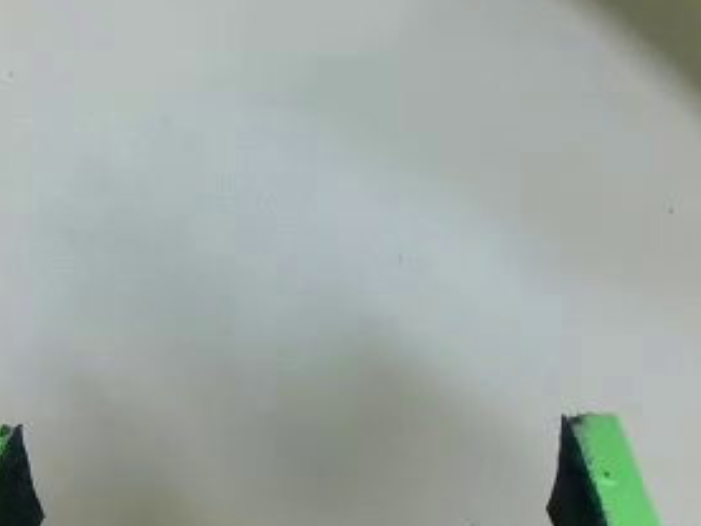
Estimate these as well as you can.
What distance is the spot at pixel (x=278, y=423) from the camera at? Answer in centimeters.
About 24.7 centimeters from the camera.
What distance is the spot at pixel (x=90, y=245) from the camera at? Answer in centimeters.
About 23.7 centimeters from the camera.
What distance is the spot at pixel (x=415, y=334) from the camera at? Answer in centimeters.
About 25.5 centimeters from the camera.
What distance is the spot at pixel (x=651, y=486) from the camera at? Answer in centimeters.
About 27.0 centimeters from the camera.
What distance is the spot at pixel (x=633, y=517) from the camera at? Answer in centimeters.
About 10.9 centimeters from the camera.
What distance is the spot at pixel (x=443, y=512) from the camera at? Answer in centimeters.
About 25.6 centimeters from the camera.
